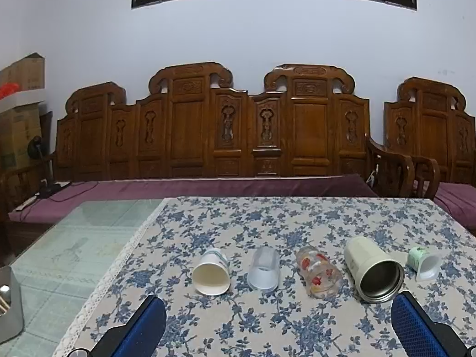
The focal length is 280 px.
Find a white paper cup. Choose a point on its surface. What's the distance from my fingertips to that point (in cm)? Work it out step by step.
Where the fingertips would meet: at (279, 290), depth ~ 13.1 cm
White paper cup: at (210, 276), depth ~ 49.4 cm
Ahead = object depth - fingertip depth = 49.4 - 13.1 = 36.3 cm
Right of the fingertips ~ -12.6 cm
Down from the fingertips ~ 7.3 cm
Straight-line distance = sqrt(ahead**2 + right**2 + down**2) = sqrt(36.3**2 + (-12.6)**2 + 7.3**2) = 39.1 cm
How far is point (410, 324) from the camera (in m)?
0.096
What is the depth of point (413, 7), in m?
1.278
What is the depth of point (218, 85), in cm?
149.4
